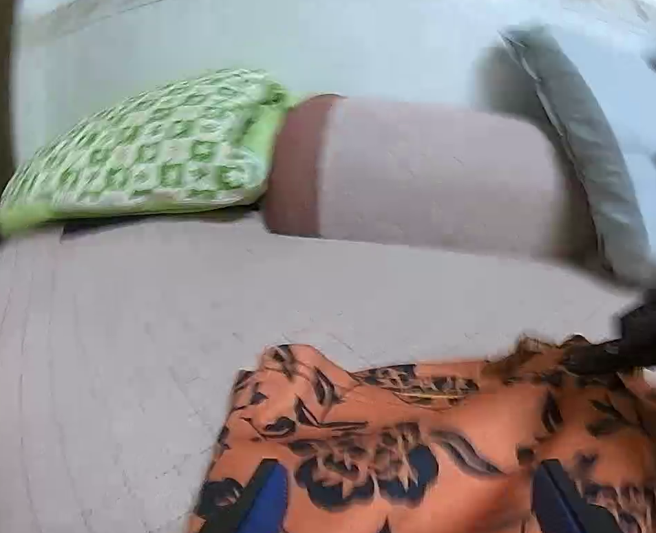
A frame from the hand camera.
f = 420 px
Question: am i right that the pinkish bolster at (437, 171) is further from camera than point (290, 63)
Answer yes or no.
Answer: No.

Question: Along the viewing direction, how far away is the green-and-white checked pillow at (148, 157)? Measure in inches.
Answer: 24.3

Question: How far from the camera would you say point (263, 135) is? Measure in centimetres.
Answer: 70.0

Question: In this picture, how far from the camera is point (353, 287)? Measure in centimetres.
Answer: 49.8

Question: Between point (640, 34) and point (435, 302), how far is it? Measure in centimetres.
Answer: 90.7

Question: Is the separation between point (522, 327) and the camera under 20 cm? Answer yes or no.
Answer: No.

